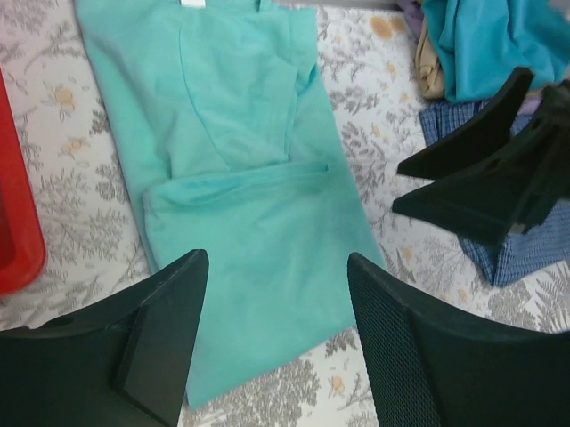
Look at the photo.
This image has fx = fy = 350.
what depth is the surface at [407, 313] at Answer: 8.2 centimetres
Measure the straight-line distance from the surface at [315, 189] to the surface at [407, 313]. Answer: 28.3 centimetres
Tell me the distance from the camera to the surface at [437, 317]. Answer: 7.9 centimetres
